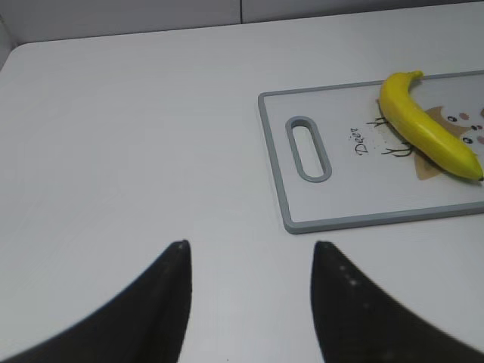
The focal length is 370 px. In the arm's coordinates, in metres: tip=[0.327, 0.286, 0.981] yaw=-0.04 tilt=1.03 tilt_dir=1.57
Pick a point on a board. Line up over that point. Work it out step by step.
Board: pixel (302, 219)
Going straight down, the gripper lands: below the image
Error right in the image ≈ 0.043 m
Error up in the image ≈ 0.150 m
Image right, in the arm's axes = (cos(yaw), sin(yaw)) = (cos(-0.04), sin(-0.04)) = (0.999, -0.040)
Image up, in the arm's axes = (-sin(yaw), cos(yaw)) = (0.040, 0.999)
Move = error right × image right + error up × image up = 0.043 × (0.999, -0.040) + 0.150 × (0.040, 0.999) = (0.049, 0.148) m
Target = tip + move = (0.327, 0.286) + (0.049, 0.148) = (0.376, 0.434) m
Distance to move = √(0.049² + 0.148²) = 0.156 m
Already lined up (within 0.02 m)? 0.156 ≥ 0.02, so no
